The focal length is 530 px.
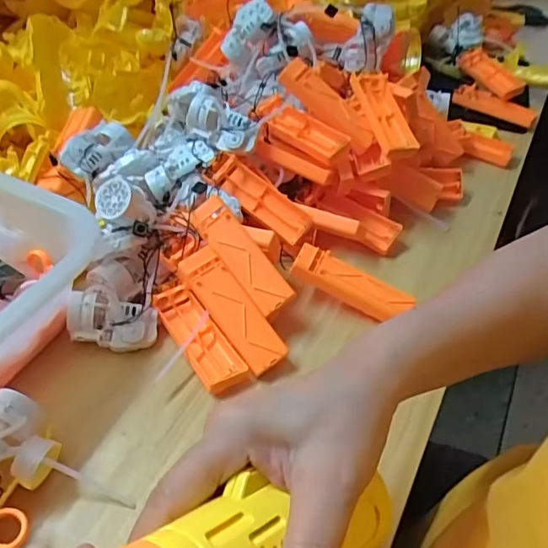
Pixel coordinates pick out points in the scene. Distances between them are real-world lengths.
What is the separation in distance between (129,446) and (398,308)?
9.32 inches

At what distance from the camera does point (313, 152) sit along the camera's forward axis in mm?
500

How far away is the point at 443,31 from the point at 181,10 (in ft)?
1.392

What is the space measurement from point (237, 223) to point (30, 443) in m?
0.220

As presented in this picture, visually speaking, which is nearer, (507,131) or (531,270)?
(531,270)

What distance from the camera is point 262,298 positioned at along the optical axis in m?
0.424

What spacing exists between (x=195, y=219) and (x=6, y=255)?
0.162 meters

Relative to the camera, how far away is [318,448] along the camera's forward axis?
223 mm

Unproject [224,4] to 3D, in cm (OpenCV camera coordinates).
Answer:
(-5.9, -32.0, 63.4)

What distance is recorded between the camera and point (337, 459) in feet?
0.717

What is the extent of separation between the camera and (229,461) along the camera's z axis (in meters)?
0.226

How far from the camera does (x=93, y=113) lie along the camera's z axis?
1.817ft

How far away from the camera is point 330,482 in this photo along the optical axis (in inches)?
8.35

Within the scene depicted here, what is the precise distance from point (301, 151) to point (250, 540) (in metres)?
0.377

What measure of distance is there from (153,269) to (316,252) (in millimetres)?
141

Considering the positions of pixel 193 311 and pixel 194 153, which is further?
pixel 194 153

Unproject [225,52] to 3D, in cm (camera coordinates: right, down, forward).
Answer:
(-5.5, -25.1, 60.5)

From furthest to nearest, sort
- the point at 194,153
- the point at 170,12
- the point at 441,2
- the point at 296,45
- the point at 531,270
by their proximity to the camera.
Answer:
the point at 441,2 → the point at 170,12 → the point at 296,45 → the point at 194,153 → the point at 531,270

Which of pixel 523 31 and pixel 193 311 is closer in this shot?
pixel 193 311

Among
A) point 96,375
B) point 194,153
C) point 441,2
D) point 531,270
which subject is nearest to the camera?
point 531,270

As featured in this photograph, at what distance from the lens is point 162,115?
598mm

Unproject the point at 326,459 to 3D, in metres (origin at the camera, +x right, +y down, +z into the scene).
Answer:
(0.022, 0.076, 0.218)

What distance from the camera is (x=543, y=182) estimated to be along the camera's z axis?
108.7 centimetres
